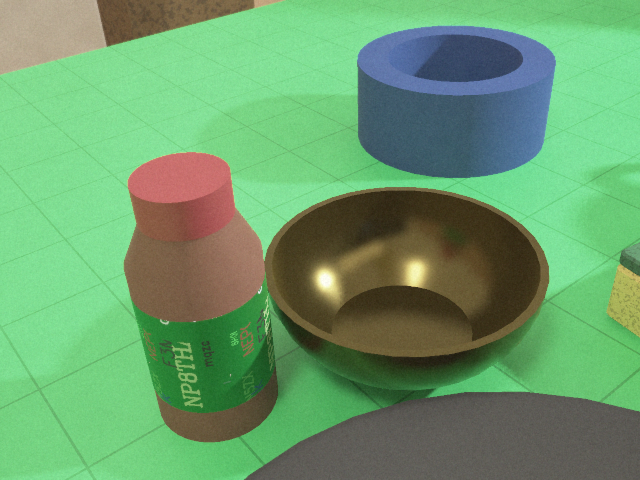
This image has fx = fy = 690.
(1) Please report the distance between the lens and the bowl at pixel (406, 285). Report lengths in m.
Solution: 0.297
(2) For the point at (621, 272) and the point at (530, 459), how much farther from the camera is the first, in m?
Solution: 0.057
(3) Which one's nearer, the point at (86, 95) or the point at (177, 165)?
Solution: point at (177, 165)
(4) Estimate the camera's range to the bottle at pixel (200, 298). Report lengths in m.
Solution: 0.203
